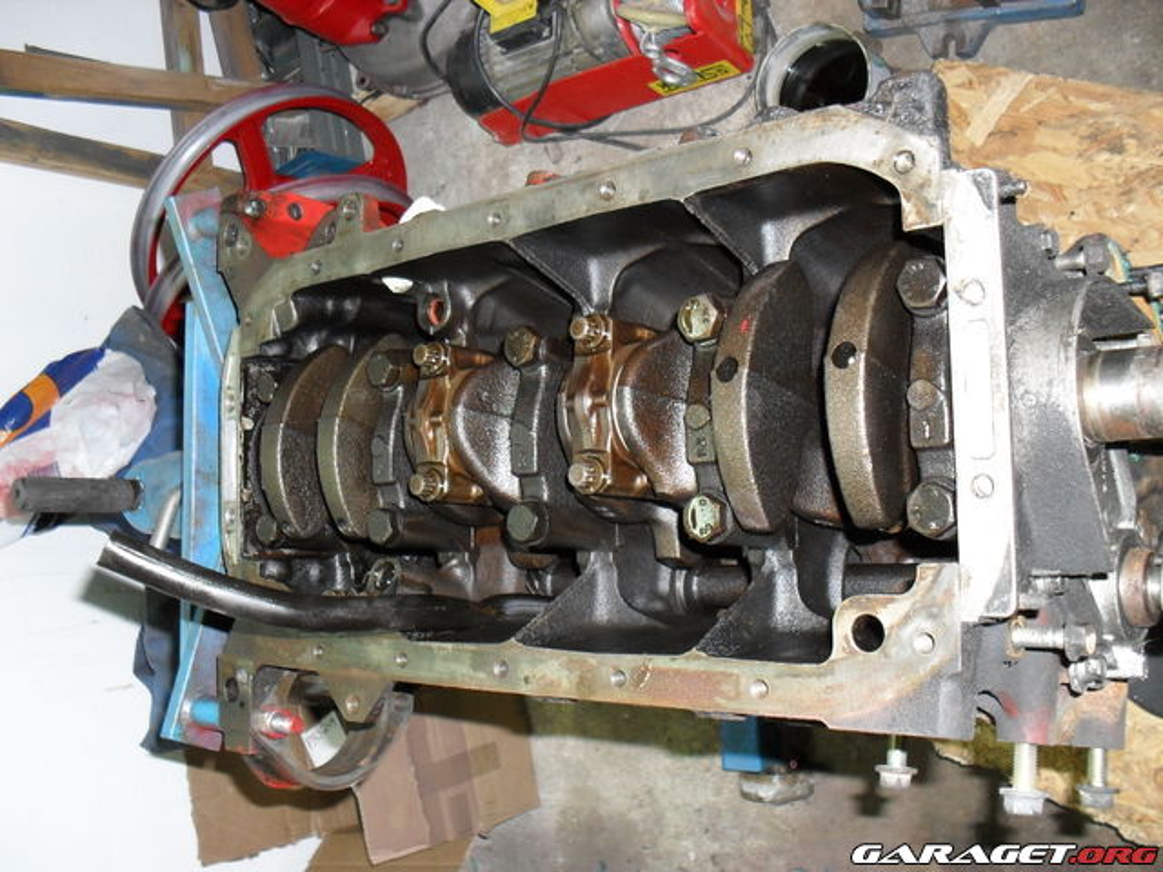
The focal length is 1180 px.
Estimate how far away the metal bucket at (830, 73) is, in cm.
132.5
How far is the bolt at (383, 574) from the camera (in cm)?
69.0
